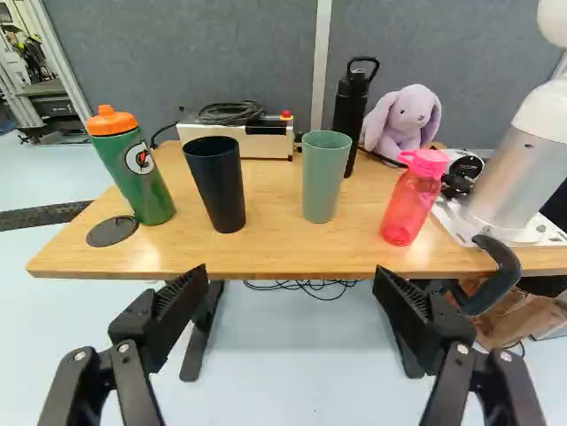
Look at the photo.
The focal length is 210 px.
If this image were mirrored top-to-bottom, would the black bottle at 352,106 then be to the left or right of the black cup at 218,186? right
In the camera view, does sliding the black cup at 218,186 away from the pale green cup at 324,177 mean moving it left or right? left
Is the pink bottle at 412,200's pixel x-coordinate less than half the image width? no
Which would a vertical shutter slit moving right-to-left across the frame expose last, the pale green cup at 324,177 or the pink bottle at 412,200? the pale green cup
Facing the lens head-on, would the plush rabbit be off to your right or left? left
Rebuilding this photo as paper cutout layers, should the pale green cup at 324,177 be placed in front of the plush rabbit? yes
